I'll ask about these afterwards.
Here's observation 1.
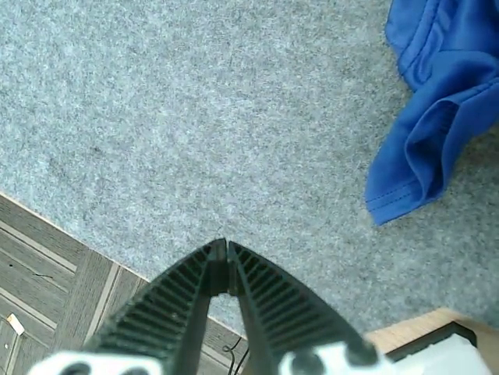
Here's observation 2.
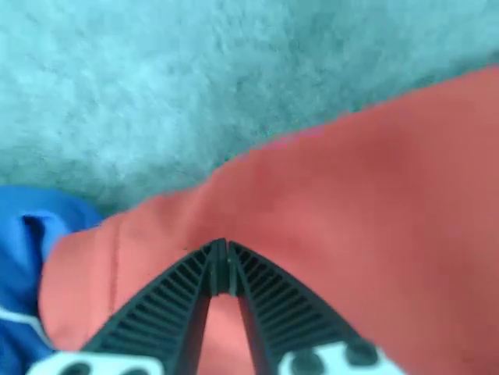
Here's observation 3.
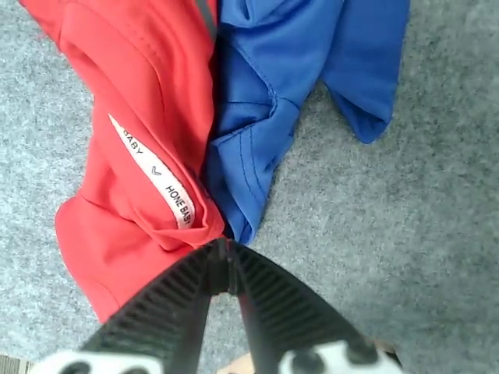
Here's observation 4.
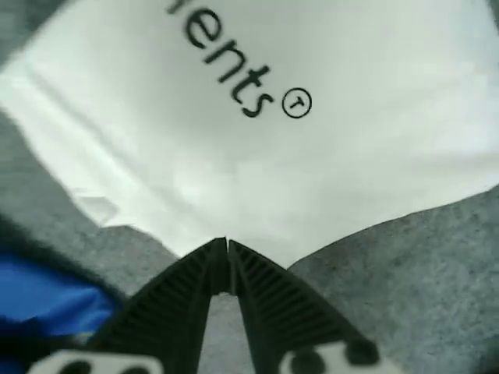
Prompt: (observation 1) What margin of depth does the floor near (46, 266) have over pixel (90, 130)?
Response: Approximately 82.5 cm.

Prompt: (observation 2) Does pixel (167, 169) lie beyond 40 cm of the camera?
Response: No.

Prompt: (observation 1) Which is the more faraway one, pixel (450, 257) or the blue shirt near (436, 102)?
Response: Pixel (450, 257) is further.

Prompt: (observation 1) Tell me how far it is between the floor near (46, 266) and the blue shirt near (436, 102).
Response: Approximately 120.7 cm.

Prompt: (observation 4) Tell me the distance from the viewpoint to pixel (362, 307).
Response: Looks like 22.1 cm.

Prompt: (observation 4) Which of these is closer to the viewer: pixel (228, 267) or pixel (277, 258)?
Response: Going with pixel (228, 267).

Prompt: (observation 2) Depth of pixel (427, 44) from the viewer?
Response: I'd estimate 14.4 cm.

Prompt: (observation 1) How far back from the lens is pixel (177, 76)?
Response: Around 25.1 cm.

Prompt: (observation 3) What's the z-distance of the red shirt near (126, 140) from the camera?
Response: Around 14.7 cm.

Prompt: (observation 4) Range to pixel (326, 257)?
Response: That's 20.4 cm.

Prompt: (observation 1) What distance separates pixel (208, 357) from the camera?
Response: 101.8 cm or so.

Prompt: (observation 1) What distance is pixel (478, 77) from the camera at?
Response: Somewhere near 17.2 cm.

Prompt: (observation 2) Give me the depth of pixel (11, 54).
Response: Somewhere near 16.3 cm.

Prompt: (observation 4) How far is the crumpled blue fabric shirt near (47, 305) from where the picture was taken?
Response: 19.4 cm or so.

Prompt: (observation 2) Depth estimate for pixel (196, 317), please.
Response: The camera is 9.7 cm from pixel (196, 317).

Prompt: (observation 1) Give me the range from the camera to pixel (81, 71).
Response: It's 27.1 cm away.

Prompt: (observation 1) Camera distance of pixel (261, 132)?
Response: 24.0 cm, roughly.

